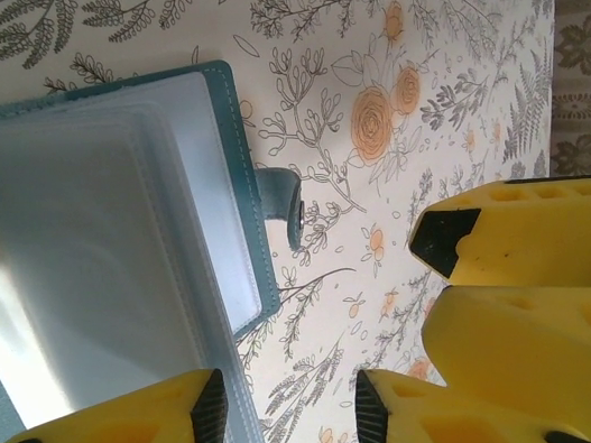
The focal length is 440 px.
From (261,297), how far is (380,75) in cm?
13.3

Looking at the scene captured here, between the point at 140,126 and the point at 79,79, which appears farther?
the point at 79,79

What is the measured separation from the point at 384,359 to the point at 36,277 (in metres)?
0.233

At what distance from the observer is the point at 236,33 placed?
16.0 centimetres

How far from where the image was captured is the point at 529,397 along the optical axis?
73 millimetres

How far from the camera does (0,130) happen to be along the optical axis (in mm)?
87

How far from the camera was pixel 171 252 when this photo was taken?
0.261ft

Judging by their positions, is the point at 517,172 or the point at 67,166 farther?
the point at 517,172

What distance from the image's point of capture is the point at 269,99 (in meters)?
0.176

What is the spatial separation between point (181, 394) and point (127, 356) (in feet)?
0.080

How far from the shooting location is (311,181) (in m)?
0.203

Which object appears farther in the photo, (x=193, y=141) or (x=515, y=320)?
(x=193, y=141)

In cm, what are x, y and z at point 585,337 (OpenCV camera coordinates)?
(4.5, 1.8, 6.8)

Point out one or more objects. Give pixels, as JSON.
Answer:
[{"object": "clear plastic sleeves", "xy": [90, 251]}]

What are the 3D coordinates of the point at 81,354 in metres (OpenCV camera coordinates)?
(-0.052, 0.032, 0.102)

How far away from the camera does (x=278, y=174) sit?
17.3 cm

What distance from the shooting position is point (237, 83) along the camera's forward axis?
0.163 metres

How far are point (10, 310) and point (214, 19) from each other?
0.112 m
